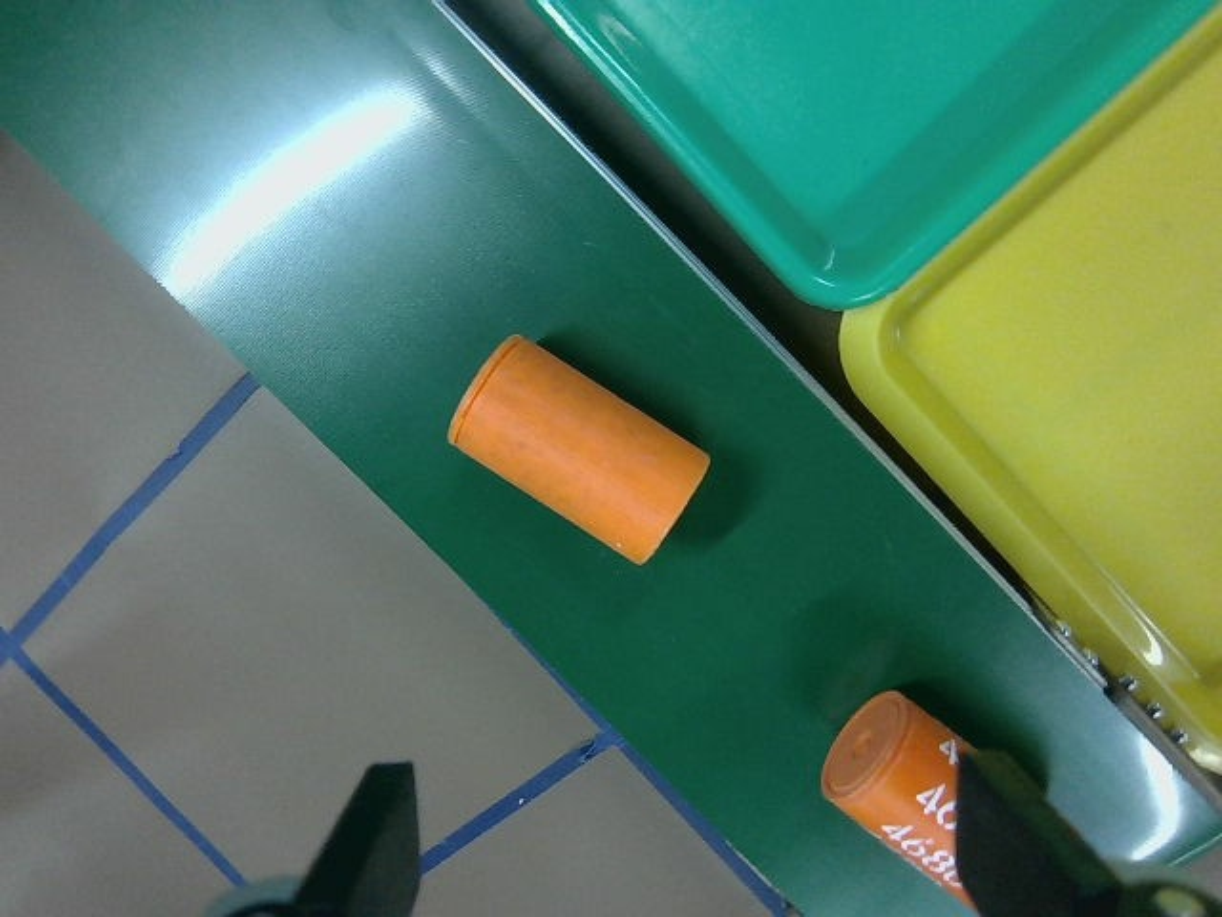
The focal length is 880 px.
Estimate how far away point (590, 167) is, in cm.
29.9
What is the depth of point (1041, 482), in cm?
35.0
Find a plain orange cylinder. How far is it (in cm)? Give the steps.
Position in the image: (566, 440)
Edge pixels: (474, 382), (678, 513)
Apparent size = √((678 − 474)² + (513 − 382)²) = 242 px
True size ≈ 8.1 cm
Depth = focal length × true size ÷ apparent size = 880 × 8.1 ÷ 242 = 29.5 cm
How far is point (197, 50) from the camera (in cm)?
31.0
